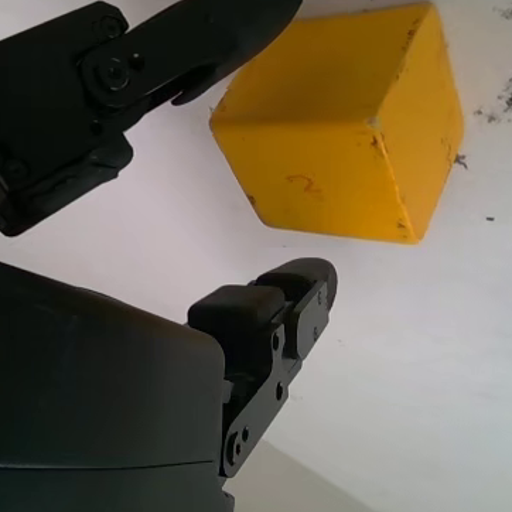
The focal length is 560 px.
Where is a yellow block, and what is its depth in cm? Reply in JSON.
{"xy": [342, 125], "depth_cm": 12.7}
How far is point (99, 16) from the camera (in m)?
0.091
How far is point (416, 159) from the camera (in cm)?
14.1
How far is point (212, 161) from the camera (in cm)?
25.2
